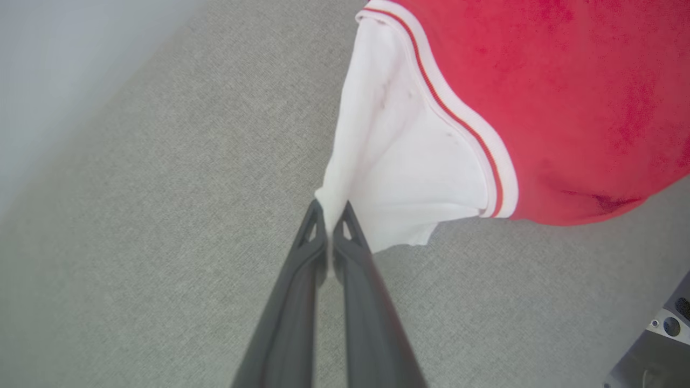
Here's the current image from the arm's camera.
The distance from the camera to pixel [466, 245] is 19.7 centimeters.
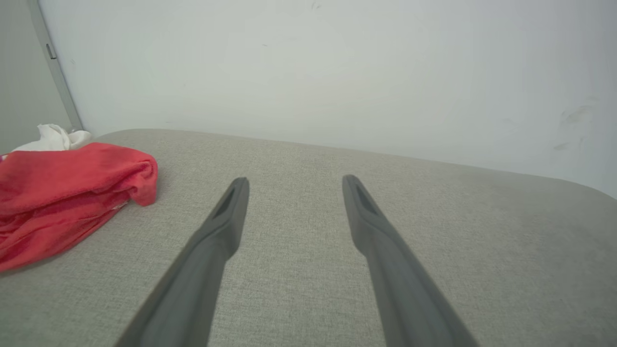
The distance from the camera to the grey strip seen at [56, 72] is 57.2 centimeters.
